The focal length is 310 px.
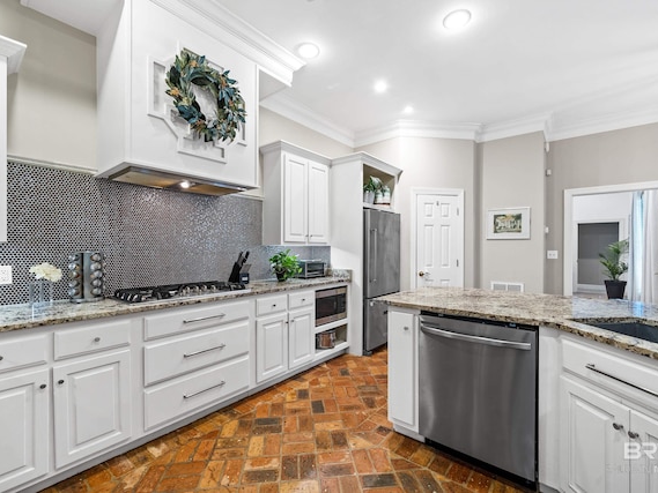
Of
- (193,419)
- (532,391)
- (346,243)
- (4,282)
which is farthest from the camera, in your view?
(346,243)

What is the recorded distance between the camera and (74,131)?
2177 millimetres

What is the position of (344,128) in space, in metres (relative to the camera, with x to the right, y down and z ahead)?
(0.22, -1.73, 4.52)

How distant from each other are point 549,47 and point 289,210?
9.21ft

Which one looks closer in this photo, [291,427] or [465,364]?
[465,364]

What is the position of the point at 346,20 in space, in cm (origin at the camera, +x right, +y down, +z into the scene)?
(13, -174, 238)

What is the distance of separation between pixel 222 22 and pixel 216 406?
2952 millimetres

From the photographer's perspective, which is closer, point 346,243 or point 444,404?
point 444,404

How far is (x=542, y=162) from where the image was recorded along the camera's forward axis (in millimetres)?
4189

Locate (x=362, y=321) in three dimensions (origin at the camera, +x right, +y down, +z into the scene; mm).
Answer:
(400, 892, 3657)

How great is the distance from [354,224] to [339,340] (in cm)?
140

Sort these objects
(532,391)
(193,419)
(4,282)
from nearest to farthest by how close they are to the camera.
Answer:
(532,391) < (4,282) < (193,419)

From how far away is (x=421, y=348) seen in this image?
1.94 meters

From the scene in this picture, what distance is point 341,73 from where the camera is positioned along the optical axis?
3121 mm

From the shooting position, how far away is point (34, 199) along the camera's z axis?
2.01 meters

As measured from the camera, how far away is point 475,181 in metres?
4.53

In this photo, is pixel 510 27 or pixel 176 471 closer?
pixel 176 471

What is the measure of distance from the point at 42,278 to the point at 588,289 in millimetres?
10590

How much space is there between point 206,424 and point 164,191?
189cm

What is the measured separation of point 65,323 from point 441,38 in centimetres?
331

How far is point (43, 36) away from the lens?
2.05 meters

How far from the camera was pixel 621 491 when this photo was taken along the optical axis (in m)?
1.24

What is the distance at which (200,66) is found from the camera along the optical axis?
222 centimetres
